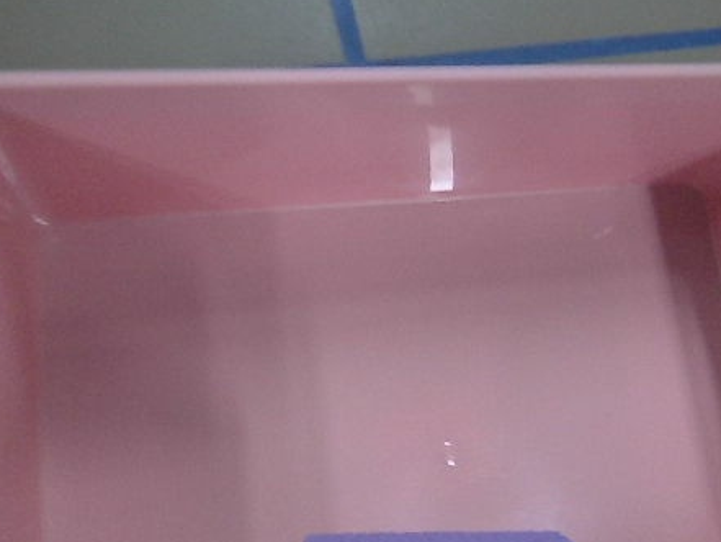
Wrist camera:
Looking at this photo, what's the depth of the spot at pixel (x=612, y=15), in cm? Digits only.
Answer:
39.8
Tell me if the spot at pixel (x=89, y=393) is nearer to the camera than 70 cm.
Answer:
Yes.
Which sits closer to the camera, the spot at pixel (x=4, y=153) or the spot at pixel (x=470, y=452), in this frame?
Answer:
spot at pixel (x=4, y=153)
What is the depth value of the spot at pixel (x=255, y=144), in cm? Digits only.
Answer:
26.9
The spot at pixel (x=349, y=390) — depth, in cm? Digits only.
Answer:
31.7
